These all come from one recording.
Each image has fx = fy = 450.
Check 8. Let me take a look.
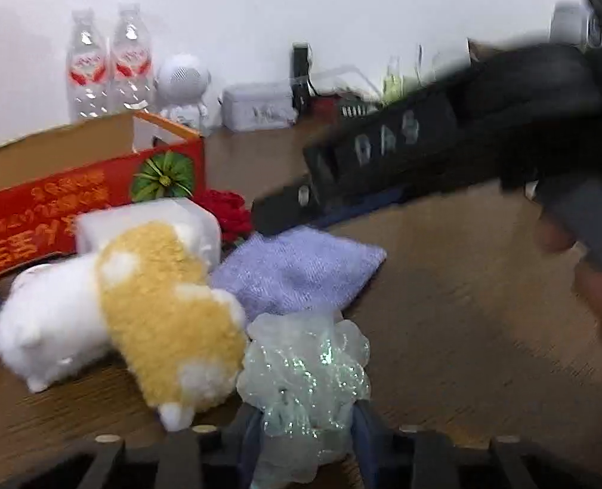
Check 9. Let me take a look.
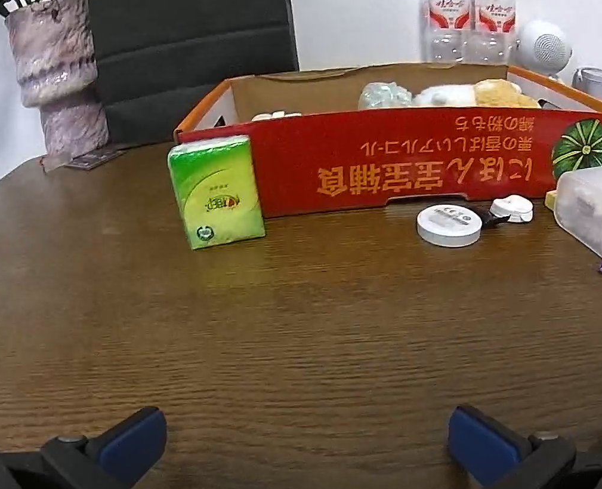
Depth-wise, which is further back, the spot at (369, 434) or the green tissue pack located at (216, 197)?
green tissue pack located at (216, 197)
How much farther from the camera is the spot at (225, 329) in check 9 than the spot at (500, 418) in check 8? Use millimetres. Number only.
48
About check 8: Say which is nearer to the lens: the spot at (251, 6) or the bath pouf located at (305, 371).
bath pouf located at (305, 371)
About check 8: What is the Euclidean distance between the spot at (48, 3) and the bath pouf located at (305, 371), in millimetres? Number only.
657
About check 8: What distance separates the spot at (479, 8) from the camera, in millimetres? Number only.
913
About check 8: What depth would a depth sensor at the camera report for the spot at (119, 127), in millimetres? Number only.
497
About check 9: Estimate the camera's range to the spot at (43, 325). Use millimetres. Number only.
230
